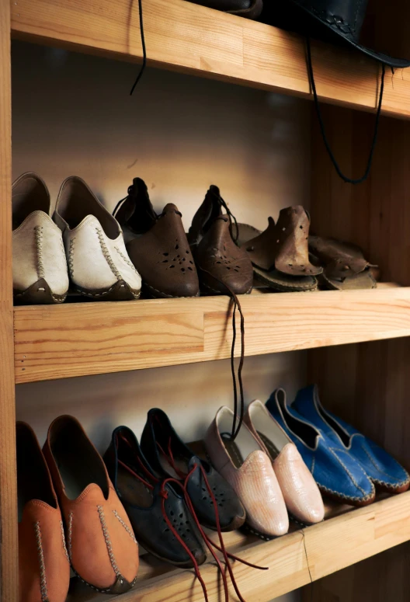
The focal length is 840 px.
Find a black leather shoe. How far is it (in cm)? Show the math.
Position in the image: (152, 504)
Endpoints: (112, 437), (191, 566)
Size in pixels = sqrt((191 - 112)^2 + (566 - 437)^2) = 151 px
Real size ≈ 21.0 cm
Distance from the camera = focal length * real size / size in pixels = 840 * 21.0 / 151 = 116.8 cm
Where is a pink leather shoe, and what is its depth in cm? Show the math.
Position in the image: (248, 474)
Endpoints: (217, 412), (281, 534)
Size in pixels = sqrt((281 - 217)^2 + (534 - 412)^2) = 138 px
Real size ≈ 20.6 cm
Distance from the camera = focal length * real size / size in pixels = 840 * 20.6 / 138 = 125.4 cm
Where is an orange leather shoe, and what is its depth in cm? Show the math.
Position in the image: (90, 510)
Endpoints: (59, 417), (118, 593)
Size in pixels = sqrt((118 - 59)^2 + (593 - 417)^2) = 186 px
Real size ≈ 24.3 cm
Distance from the camera = focal length * real size / size in pixels = 840 * 24.3 / 186 = 109.7 cm
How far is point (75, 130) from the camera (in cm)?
132.3
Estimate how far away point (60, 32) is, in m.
1.01
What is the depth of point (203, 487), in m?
1.21
